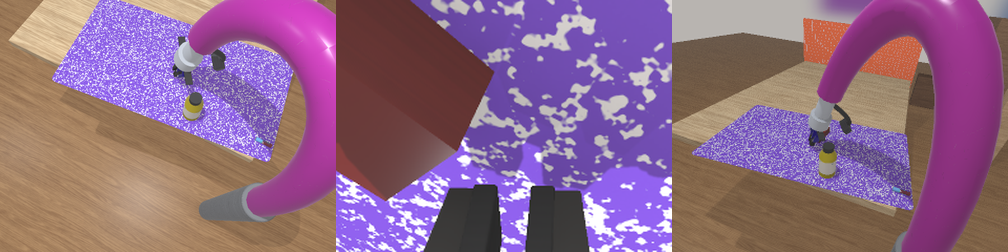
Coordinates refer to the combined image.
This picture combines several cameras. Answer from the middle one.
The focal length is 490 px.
the spot at x=497, y=163 depth (from camera): 5 inches
the spot at x=559, y=120 distance from lens: 4 inches
distance from camera to the spot at x=420, y=17: 4 inches
estimated 3D distance, the spot at x=420, y=17 to the spot at x=652, y=218: 3 inches
